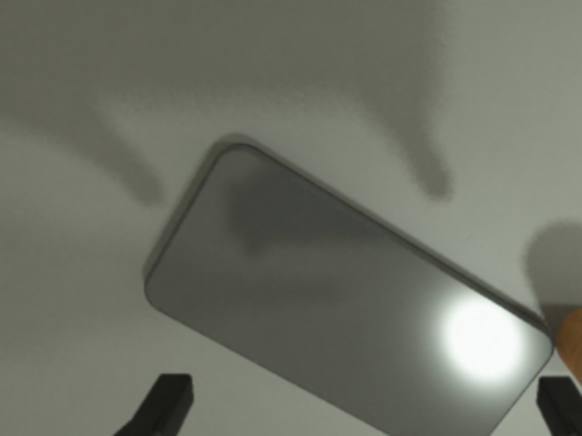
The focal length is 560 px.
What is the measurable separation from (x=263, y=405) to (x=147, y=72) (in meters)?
0.14

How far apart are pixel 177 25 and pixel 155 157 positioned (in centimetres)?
4.8

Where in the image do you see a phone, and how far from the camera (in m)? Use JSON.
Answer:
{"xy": [344, 308], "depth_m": 0.217}

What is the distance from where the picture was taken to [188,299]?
22.2cm

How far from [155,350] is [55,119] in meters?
0.10

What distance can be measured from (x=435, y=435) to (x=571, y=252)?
9.4cm

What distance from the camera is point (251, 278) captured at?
21.7 centimetres

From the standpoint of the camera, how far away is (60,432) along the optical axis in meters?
0.25

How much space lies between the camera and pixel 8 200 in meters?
0.23

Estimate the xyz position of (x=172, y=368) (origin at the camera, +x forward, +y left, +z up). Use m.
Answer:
(0.239, 0.048, -0.062)

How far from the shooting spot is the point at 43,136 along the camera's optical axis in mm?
220

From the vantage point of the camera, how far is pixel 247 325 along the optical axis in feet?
0.73

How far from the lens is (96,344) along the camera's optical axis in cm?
23.9

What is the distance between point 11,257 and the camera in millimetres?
233

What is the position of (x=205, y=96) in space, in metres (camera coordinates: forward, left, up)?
(0.210, 0.030, 0.044)
